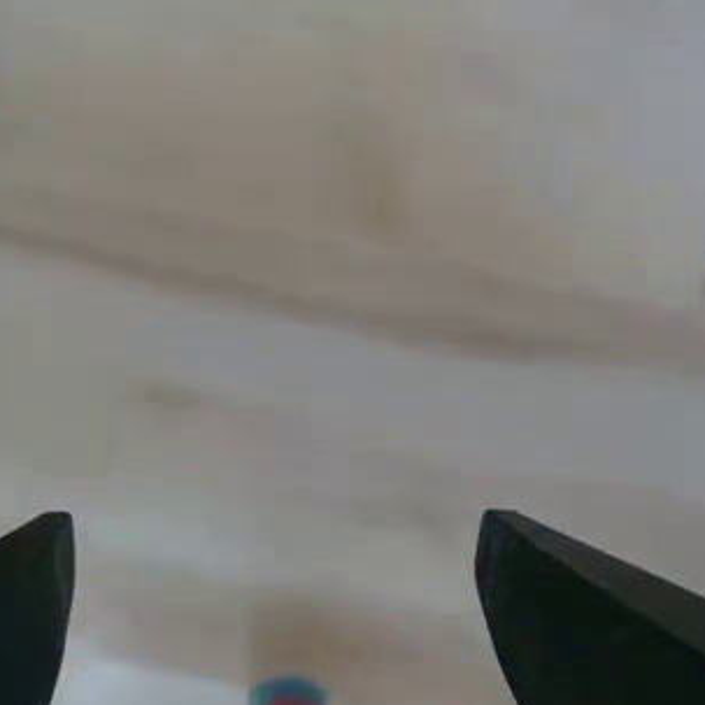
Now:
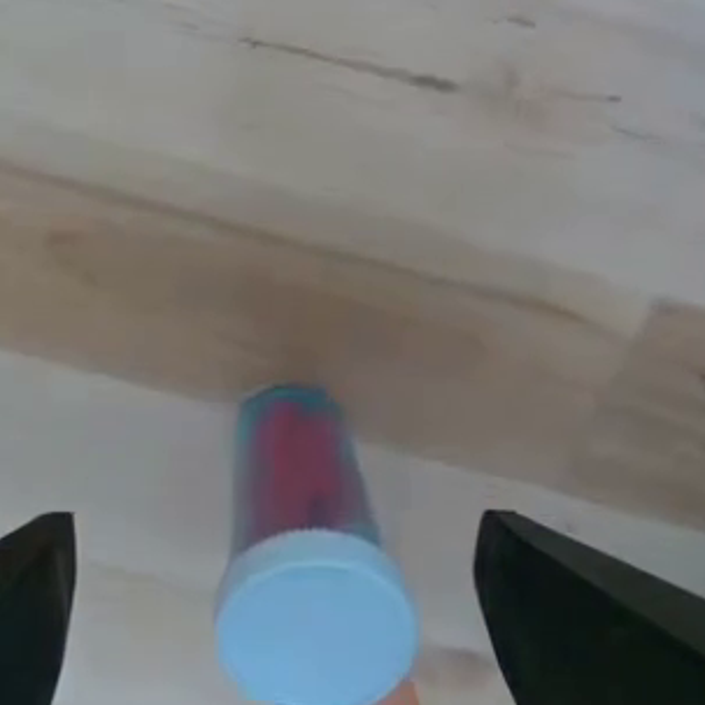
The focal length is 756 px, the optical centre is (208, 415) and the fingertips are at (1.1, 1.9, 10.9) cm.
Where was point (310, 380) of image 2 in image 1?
[302, 670]
